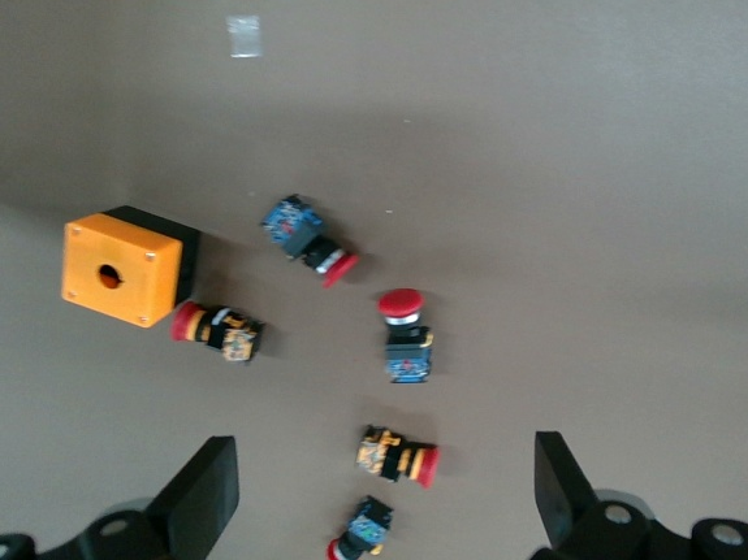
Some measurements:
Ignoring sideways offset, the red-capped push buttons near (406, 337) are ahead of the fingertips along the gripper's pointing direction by 269 millimeters.
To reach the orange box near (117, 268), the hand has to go left.
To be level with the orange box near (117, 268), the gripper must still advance 242 millimeters.
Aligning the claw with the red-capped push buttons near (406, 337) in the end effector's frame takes 2 millimeters to the left and 33 millimeters down.
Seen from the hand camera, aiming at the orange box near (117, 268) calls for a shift up.
